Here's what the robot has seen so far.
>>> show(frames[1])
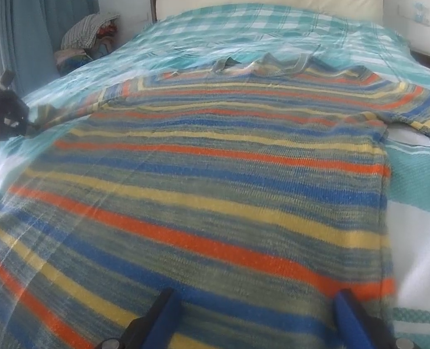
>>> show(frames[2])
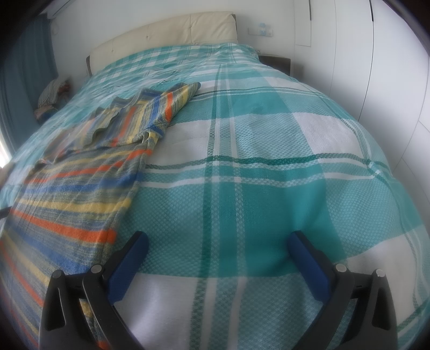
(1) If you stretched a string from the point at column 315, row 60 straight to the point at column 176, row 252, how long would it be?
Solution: Estimated: 66.0 inches.
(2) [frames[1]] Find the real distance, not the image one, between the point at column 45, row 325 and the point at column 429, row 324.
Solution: Roughly 7.9 inches in a straight line.
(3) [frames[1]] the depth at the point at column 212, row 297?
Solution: Somewhere near 4.1 inches.
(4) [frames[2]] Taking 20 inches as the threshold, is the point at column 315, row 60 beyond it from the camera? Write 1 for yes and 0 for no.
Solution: 1
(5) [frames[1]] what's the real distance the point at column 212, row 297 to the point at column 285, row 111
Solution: It comes to 7.9 inches.
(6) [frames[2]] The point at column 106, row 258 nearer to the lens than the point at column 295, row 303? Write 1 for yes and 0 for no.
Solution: 0
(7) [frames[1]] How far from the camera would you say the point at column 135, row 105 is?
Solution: It's roughly 12.9 inches from the lens.
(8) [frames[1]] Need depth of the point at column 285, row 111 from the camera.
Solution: 9.7 inches.
